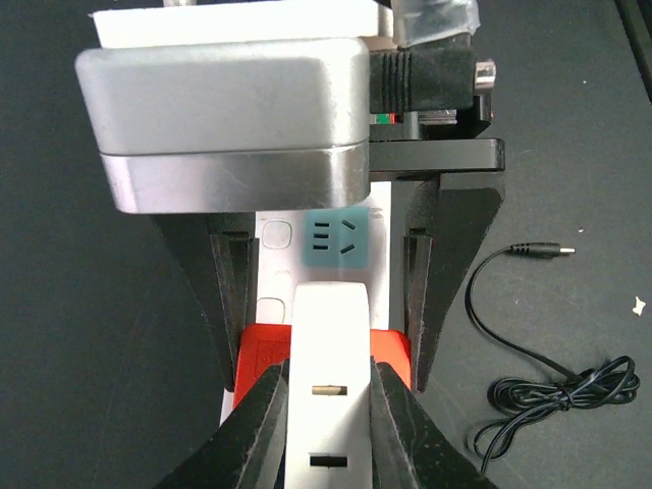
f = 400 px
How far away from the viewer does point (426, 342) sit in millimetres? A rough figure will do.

133 millimeters

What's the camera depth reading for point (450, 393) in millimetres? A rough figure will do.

212 millimeters

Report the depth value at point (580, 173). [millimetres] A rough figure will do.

245 millimeters

